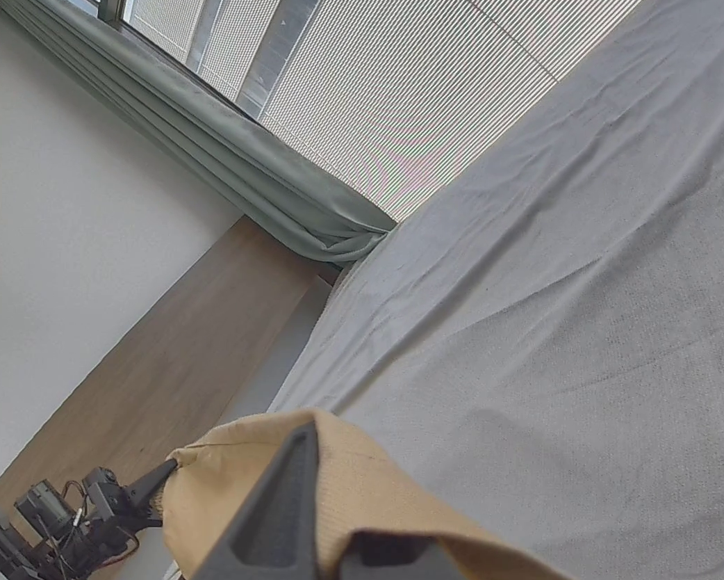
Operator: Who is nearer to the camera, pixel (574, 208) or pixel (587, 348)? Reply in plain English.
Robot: I'd say pixel (587, 348).
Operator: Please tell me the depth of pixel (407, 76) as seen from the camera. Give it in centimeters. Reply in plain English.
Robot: It's roughly 99.3 cm from the lens.
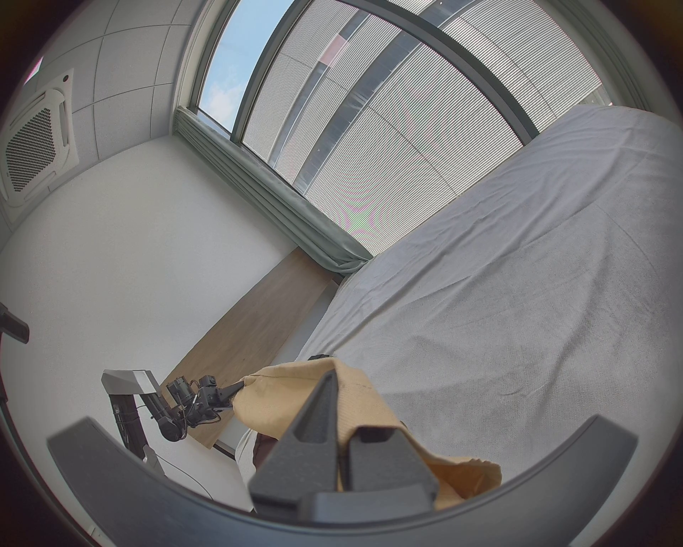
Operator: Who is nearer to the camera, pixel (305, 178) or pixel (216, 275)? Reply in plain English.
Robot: I'd say pixel (216, 275).
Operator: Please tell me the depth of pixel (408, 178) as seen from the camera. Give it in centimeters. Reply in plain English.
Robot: It's roughly 102.0 cm from the lens.
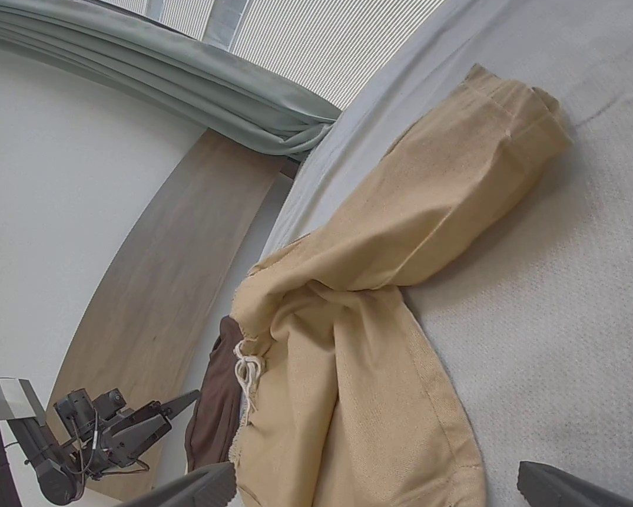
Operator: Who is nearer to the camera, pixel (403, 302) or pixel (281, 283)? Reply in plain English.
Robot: I'd say pixel (403, 302).
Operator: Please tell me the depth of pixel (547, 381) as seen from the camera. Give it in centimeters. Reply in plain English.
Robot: It's roughly 8.1 cm from the lens.
